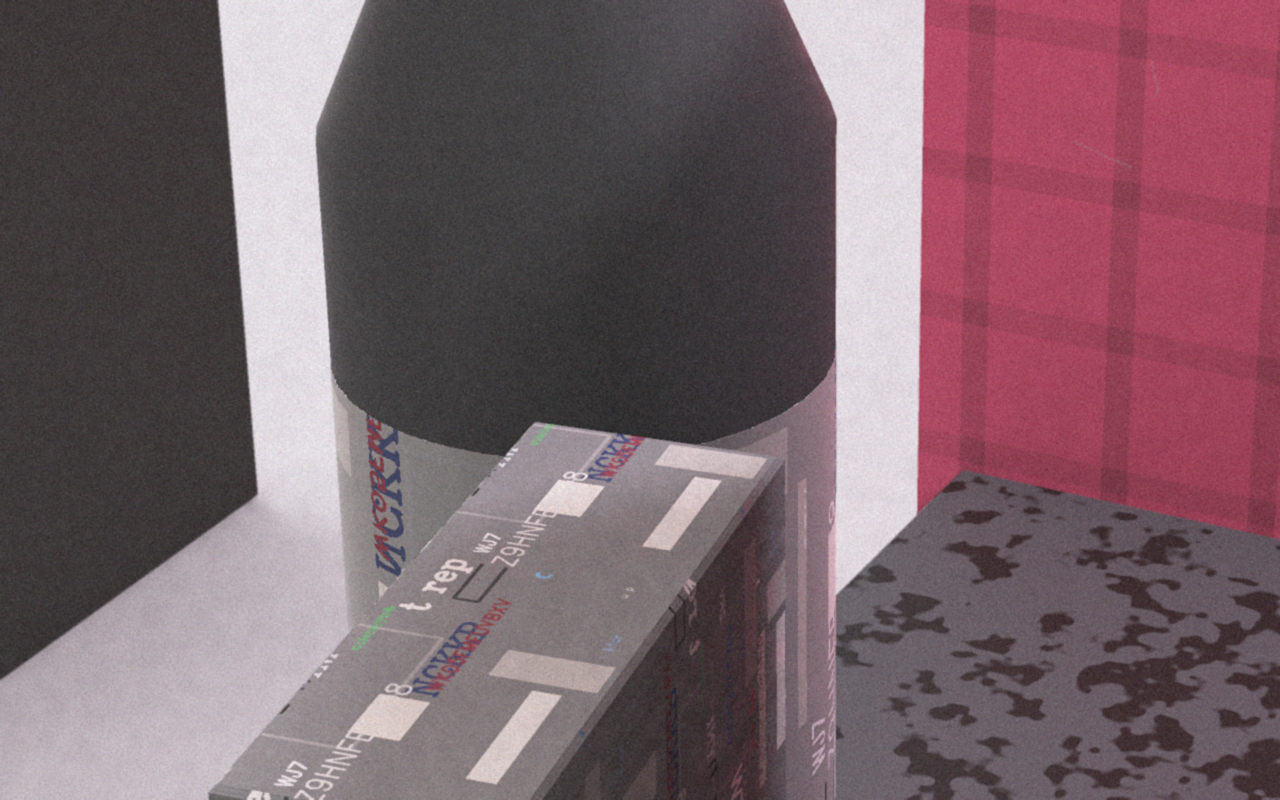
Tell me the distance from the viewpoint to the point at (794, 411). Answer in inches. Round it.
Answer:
19 inches
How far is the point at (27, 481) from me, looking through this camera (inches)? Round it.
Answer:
91 inches
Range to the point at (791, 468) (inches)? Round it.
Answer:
19 inches
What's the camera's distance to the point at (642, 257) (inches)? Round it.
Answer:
18 inches
